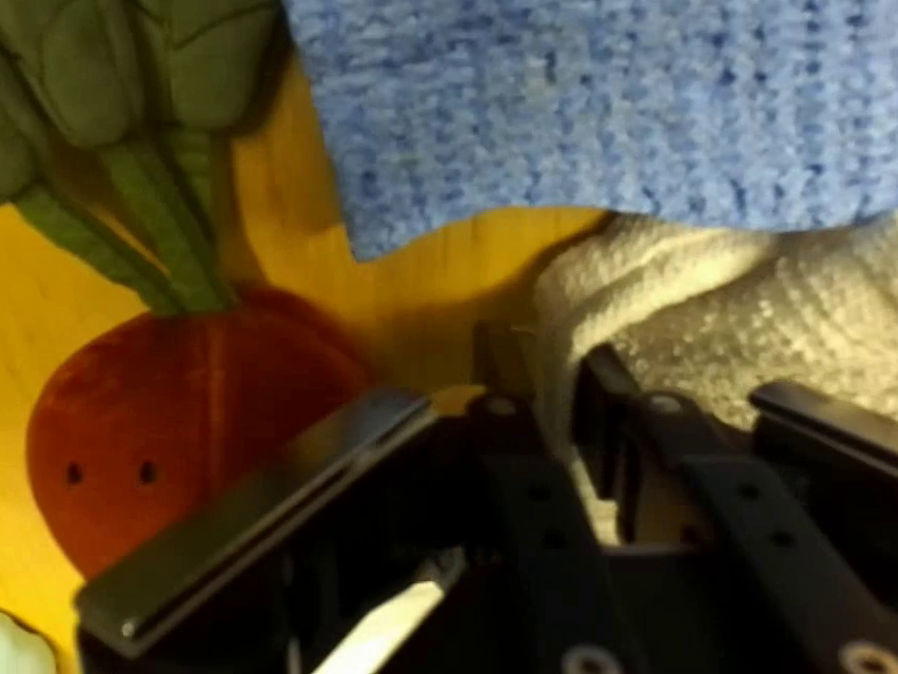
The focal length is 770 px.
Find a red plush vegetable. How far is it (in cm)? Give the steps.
Location: (177, 431)
Endpoints: (34, 498), (316, 310)
Size in the image = sqrt((316 - 34)^2 + (498 - 310)^2) = 339 px
Real size ≈ 7.1 cm
Depth = focal length * real size / size in the image = 770 * 7.1 / 339 = 16.1 cm
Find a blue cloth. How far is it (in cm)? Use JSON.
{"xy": [654, 73], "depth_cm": 12.8}
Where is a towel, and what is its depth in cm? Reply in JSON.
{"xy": [811, 337], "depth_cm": 13.9}
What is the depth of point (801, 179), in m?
0.130
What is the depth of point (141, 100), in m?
0.124
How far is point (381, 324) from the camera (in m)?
0.183
